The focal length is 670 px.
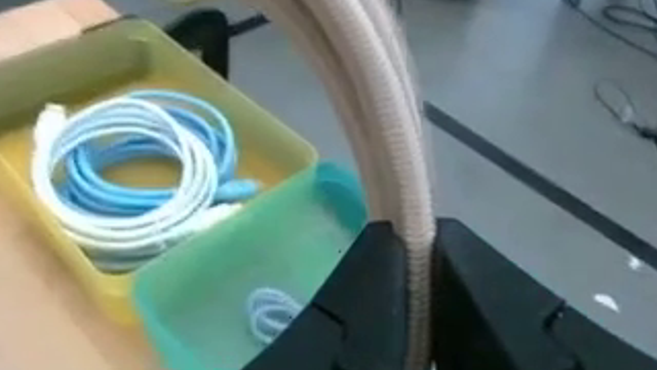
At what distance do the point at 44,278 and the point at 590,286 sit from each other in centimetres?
144.7

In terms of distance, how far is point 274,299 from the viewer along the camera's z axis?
46.6cm

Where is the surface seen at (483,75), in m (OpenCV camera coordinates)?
(0.540, -0.384, 2.291)

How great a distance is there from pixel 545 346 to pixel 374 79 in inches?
1.73

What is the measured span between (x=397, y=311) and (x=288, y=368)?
1.7 cm

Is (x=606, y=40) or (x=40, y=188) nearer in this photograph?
(x=40, y=188)

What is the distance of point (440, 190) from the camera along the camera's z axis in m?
1.841

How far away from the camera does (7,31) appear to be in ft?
2.231

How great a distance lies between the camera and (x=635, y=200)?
6.226 ft

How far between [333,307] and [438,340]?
0.87 inches

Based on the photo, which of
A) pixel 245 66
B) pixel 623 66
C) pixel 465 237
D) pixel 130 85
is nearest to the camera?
pixel 465 237

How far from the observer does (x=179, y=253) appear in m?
0.432

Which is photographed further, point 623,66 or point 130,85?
point 623,66

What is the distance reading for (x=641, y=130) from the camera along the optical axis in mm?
2139

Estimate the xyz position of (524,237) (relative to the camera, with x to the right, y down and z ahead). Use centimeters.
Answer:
(51.2, 13.4, 174.5)

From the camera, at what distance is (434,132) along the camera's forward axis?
202.6 cm

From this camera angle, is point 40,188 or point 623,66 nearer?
point 40,188

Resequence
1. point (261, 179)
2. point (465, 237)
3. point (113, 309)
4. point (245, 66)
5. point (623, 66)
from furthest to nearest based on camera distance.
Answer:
point (623, 66), point (245, 66), point (261, 179), point (113, 309), point (465, 237)

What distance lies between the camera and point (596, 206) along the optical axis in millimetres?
1859

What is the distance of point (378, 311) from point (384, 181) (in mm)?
28

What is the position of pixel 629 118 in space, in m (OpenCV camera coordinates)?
(1.005, -0.224, 2.191)

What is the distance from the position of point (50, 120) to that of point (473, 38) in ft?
7.037

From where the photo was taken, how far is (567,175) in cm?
194.3
